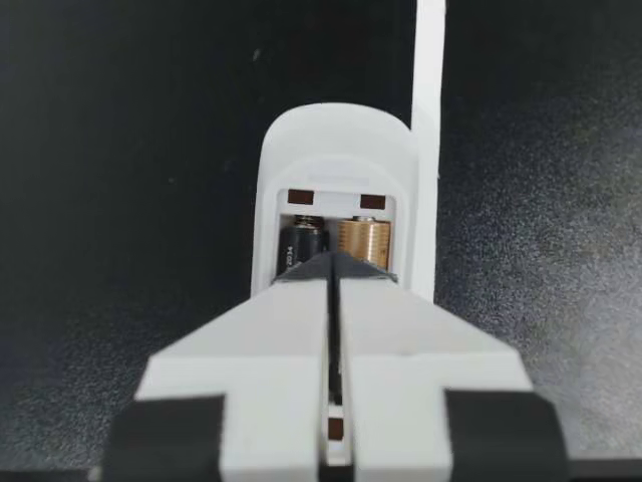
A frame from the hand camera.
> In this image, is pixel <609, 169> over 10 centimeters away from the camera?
Yes.
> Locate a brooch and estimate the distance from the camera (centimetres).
I'd need a view that shows the brooch, and this one doesn't.
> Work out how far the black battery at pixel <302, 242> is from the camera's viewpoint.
17.7 centimeters.
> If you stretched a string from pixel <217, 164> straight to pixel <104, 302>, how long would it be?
Roughly 5.4 centimeters.
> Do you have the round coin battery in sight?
No.
